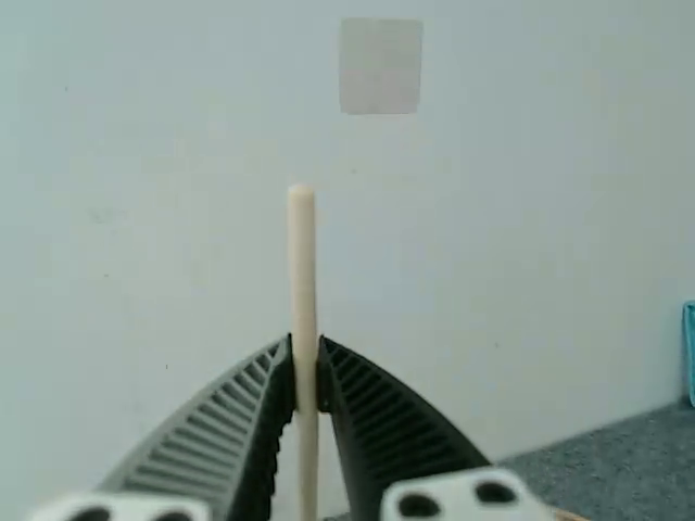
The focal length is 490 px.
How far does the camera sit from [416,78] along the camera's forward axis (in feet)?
1.110
